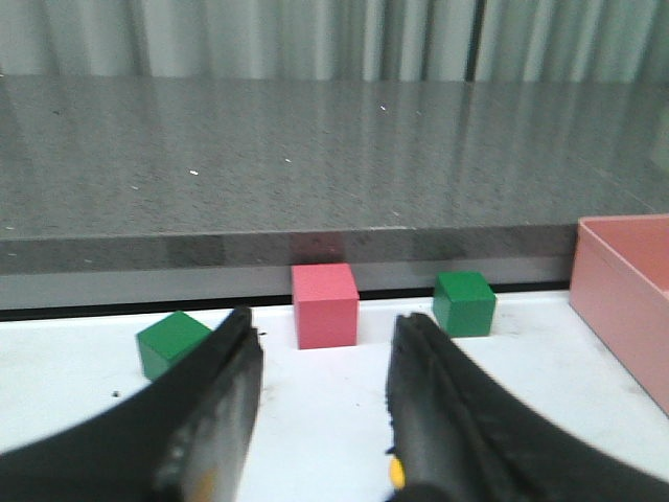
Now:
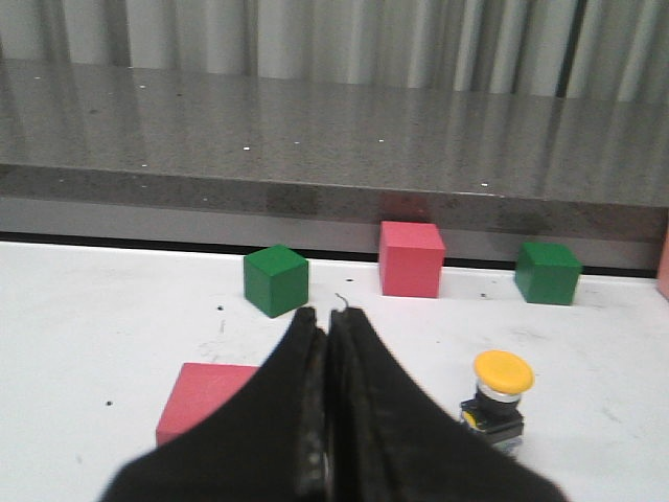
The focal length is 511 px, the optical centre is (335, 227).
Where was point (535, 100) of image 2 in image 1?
[445, 88]
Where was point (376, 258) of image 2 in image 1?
[291, 302]
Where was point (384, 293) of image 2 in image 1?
[299, 346]
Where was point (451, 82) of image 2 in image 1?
[360, 68]
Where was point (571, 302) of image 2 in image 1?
[488, 332]
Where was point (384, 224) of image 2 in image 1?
[294, 270]
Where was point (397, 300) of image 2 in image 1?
[314, 354]
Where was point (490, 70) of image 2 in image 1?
[399, 56]
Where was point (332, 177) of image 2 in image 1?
[234, 221]
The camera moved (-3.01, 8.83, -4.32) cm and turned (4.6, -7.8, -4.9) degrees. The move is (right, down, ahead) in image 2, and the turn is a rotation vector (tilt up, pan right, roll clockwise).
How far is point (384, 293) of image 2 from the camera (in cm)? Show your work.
Same point in image 1: (299, 346)
Lens distortion: small
With the camera's turn undone = (299, 346) rotated by (-4.6, 7.8, 4.9) degrees = (357, 389)
Disparity in y = 389 - 293 = 96 px
Pixels from centre = 389 - 227 = 162 px
Depth = (focal length * move down - pixels from centre * move ahead) / disparity = (511 * 8.83 - 162 * (-4.32)) / 96 = (4512.13 - (-699.84)) / 96 = 5211.97 / 96 = 54.3 cm
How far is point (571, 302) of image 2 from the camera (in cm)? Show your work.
Same point in image 1: (488, 332)
Lens distortion: small
With the camera's turn undone = (488, 332) rotated by (-4.6, 7.8, 4.9) degrees = (560, 399)
Disparity in y = 399 - 302 = 97 px
Pixels from centre = 399 - 227 = 172 px
Depth = (focal length * move down - pixels from centre * move ahead) / disparity = (511 * 8.83 - 172 * (-4.32)) / 97 = (4512.13 - (-743.04)) / 97 = 5255.17 / 97 = 54.2 cm
